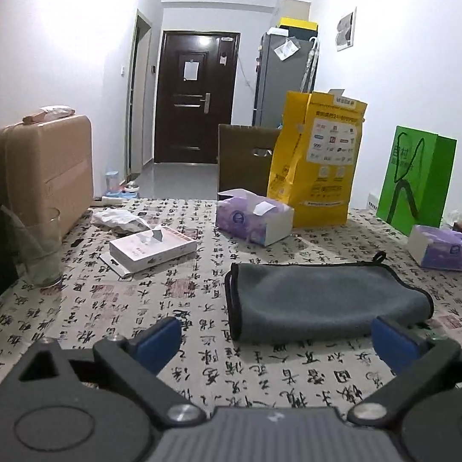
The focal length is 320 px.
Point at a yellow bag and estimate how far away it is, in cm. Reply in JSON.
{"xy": [318, 171], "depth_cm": 65.8}
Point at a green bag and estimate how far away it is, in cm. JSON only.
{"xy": [416, 180], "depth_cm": 73.4}
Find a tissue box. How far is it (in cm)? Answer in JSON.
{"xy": [254, 218], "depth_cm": 59.9}
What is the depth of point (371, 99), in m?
1.81
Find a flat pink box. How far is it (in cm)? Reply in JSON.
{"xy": [152, 248], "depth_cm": 50.8}
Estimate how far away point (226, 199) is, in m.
0.65
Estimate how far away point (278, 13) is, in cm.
334.4
